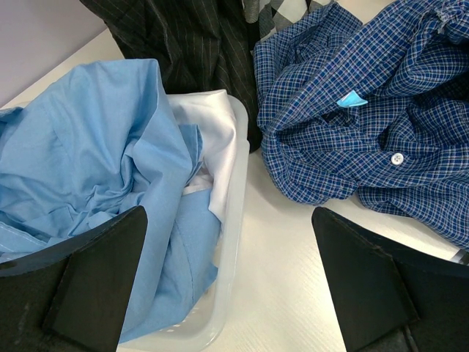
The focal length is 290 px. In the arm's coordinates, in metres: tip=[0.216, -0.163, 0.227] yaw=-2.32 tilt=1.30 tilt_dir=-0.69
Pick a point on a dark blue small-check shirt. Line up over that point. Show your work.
Dark blue small-check shirt: pixel (396, 148)
Spot straight below the gripper: (267, 268)
Offset right in the image ≈ 0.150 m
Offset up in the image ≈ 0.115 m
Image right, in the arm's axes = (cos(yaw), sin(yaw)) = (cos(-2.32), sin(-2.32)) = (-0.681, -0.732)
Image up, in the arm's axes = (-sin(yaw), cos(yaw)) = (0.732, -0.681)
Move = offset right · image right + offset up · image up = 0.150 · (-0.681, -0.732) + 0.115 · (0.732, -0.681) = (-0.018, -0.188) m
New position = tip + move = (0.216, -0.163) + (-0.018, -0.188) = (0.198, -0.351) m
Distance to move = √((-0.018)² + (-0.188)²) = 0.189 m
Lined up to begin with (within 0.02 m)? 0.189 ≥ 0.02, so no
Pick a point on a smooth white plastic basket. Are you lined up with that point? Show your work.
Smooth white plastic basket: pixel (189, 336)
Spot straight below the gripper: (267, 268)
Offset right in the image ≈ -0.059 m
Offset up in the image ≈ -0.067 m
Image right, in the arm's axes = (cos(yaw), sin(yaw)) = (cos(-2.32), sin(-2.32)) = (-0.681, -0.732)
Image up, in the arm's axes = (-sin(yaw), cos(yaw)) = (0.732, -0.681)
Move = offset right · image right + offset up · image up = -0.059 · (-0.681, -0.732) + (-0.067) · (0.732, -0.681) = (-0.009, 0.089) m
New position = tip + move = (0.216, -0.163) + (-0.009, 0.089) = (0.207, -0.074) m
Distance to move = √((-0.009)² + 0.089²) = 0.089 m
Lined up (within 0.02 m)? 0.089 ≥ 0.02, so no
